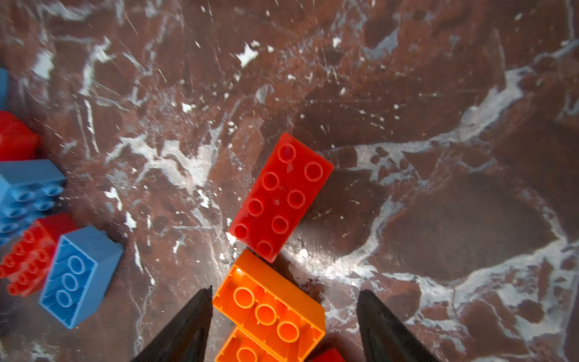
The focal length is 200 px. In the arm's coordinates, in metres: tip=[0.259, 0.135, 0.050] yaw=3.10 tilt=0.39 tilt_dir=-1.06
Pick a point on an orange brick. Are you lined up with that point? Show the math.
Orange brick: pixel (274, 312)
Going straight down, the gripper lands at: (293, 253)
Error right in the image ≈ -0.008 m
Error up in the image ≈ -0.024 m
Image right, in the arm's axes = (cos(yaw), sin(yaw)) = (cos(3.10), sin(3.10)) = (-0.999, 0.042)
Image up, in the arm's axes = (-sin(yaw), cos(yaw)) = (-0.042, -0.999)
Move = error right * image right + error up * image up = -0.008 * (-0.999, 0.042) + (-0.024) * (-0.042, -0.999) = (0.009, 0.024) m
Target = tip + move = (0.259, 0.135) + (0.009, 0.024) = (0.268, 0.159) m
Length of the move = sqrt(0.009^2 + 0.024^2) = 0.026 m
Lined up (within 0.02 m)? 0.026 >= 0.02, so no
